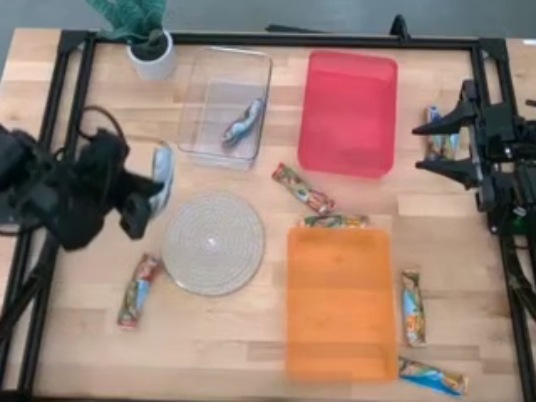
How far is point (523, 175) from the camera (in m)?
0.928
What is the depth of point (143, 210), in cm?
68.1
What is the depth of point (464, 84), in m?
0.748
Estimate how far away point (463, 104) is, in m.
0.747
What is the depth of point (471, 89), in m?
0.743
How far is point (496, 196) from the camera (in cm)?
67.7
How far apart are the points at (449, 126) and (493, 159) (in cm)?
7.6
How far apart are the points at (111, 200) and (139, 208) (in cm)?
6.3
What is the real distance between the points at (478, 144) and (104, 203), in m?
0.512
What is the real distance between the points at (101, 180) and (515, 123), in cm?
55.3
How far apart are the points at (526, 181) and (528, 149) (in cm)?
25.5
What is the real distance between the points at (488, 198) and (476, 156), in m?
0.072
